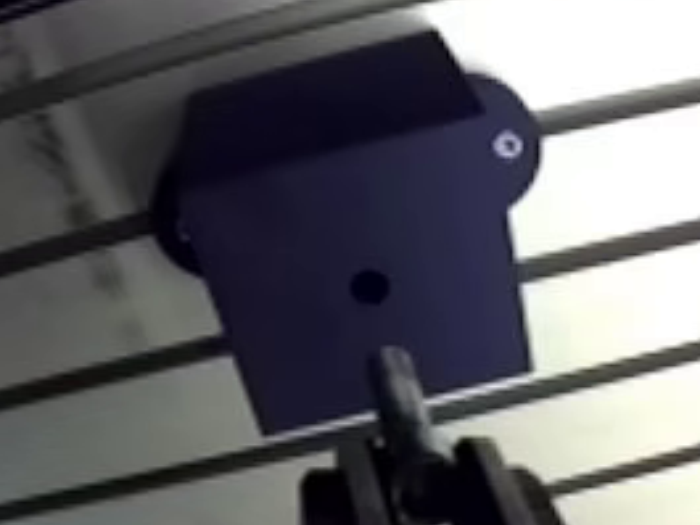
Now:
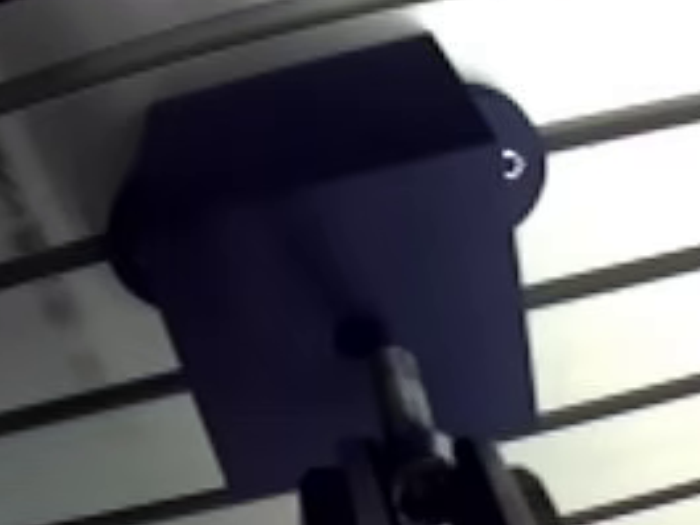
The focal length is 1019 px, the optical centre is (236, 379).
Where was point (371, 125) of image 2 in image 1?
[382, 106]
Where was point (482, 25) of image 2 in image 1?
[484, 22]
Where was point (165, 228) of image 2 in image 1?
[205, 191]
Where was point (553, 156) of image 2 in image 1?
[548, 140]
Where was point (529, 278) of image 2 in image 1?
[523, 253]
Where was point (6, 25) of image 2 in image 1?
[64, 23]
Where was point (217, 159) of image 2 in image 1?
[250, 136]
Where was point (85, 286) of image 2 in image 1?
[132, 258]
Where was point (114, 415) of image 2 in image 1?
[157, 378]
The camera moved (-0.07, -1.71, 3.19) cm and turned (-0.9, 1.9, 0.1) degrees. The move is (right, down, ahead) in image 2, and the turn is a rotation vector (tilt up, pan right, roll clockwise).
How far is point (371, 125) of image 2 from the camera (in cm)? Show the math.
Match in image 1: (382, 106)
Lens distortion: too large to triangulate
Depth by eye ≈ 20.7 cm
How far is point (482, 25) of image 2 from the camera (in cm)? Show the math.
Match in image 1: (484, 22)
Lens distortion: too large to triangulate
Depth by eye ≈ 24.0 cm
